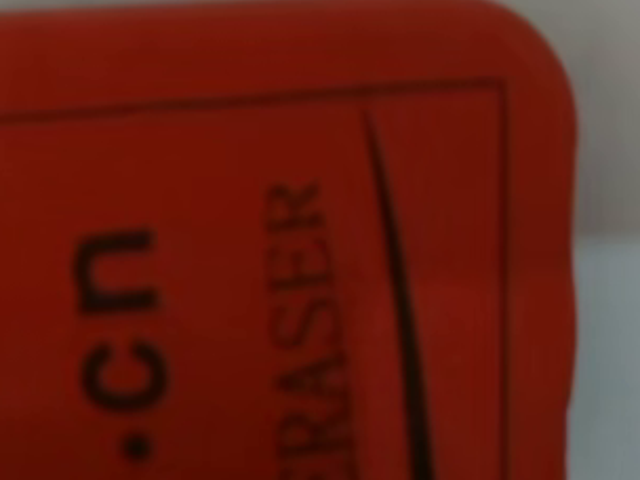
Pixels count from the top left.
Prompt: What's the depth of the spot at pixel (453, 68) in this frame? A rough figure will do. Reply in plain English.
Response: It's roughly 0.09 m from the lens.

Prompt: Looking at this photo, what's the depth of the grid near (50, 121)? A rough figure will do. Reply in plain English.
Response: I can't tell, because I don't see any grid.

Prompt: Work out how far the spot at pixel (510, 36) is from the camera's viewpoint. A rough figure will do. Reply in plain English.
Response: That's 0.09 m.

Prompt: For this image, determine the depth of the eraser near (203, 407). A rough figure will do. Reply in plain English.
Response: Approximately 0.09 m.

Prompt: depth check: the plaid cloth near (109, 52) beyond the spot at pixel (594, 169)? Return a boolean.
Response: The camera can't see the plaid cloth from here.

